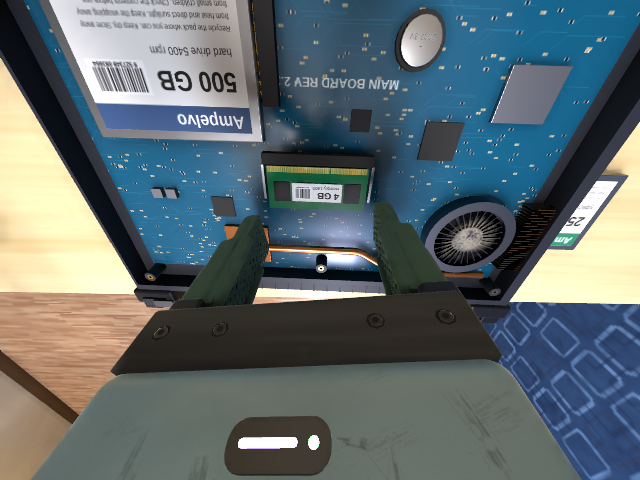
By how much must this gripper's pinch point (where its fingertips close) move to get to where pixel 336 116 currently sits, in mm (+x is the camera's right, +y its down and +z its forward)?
(11, -65, -20)

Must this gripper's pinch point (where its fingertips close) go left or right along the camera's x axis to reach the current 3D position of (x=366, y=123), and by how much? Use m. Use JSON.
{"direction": "right", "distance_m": 0.029}

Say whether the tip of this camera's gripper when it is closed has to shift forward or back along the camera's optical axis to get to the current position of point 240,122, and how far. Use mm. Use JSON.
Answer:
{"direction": "back", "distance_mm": 23}

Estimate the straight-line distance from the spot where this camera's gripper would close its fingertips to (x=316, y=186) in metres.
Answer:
0.027

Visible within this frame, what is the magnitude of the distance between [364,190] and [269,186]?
6.5 centimetres

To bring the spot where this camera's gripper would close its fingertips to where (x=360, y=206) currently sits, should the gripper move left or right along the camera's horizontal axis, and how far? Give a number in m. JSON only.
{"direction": "right", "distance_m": 0.030}

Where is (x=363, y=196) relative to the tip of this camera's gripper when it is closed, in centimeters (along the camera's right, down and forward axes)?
(3.1, -2.1, 0.2)

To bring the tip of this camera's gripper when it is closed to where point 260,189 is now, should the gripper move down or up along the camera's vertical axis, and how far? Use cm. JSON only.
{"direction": "up", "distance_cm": 2.7}

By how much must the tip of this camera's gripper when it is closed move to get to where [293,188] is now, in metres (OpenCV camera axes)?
(-0.017, -0.026, -0.001)

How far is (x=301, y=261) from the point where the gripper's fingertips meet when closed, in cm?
5.3

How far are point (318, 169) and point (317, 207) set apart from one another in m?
0.027

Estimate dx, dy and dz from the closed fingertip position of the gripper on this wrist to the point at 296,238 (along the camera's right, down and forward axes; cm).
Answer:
(-1.8, 0.8, 3.0)

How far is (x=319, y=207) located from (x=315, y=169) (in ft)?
0.089

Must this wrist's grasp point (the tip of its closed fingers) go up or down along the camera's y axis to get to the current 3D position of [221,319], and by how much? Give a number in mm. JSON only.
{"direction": "down", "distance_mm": 32}

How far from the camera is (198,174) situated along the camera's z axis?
0.156 metres

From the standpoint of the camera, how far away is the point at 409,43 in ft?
0.364

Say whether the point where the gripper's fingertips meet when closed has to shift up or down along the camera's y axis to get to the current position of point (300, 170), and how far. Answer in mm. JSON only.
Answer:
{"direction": "up", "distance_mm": 37}

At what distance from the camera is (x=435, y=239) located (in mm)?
174

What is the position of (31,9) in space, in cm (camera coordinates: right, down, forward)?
(-14.5, -11.5, 11.2)

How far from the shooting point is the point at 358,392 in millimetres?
45
